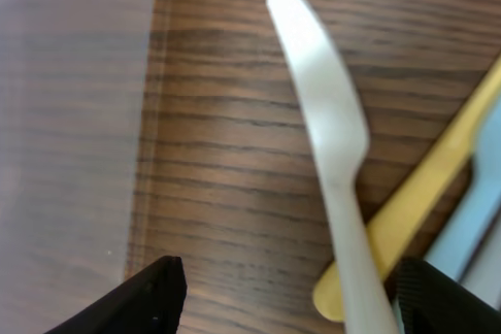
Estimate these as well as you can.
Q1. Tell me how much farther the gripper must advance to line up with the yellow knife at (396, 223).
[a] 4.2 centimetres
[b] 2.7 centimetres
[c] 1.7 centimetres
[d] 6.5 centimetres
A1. [a]

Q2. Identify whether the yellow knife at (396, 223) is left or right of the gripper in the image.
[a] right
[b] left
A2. [a]

